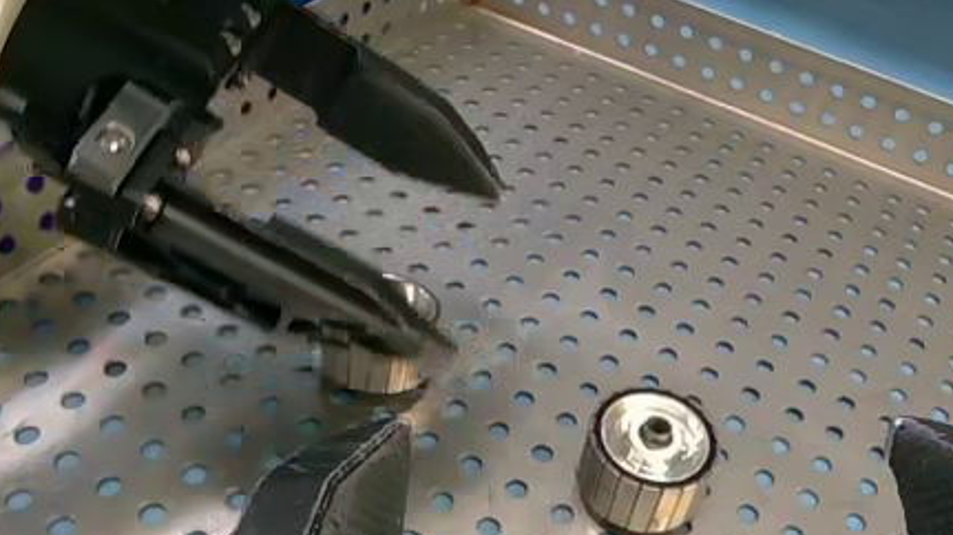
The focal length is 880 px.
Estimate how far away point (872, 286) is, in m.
0.337
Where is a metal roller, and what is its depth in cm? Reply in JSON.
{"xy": [651, 447], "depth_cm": 23.3}
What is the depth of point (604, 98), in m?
0.408
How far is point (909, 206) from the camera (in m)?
0.382
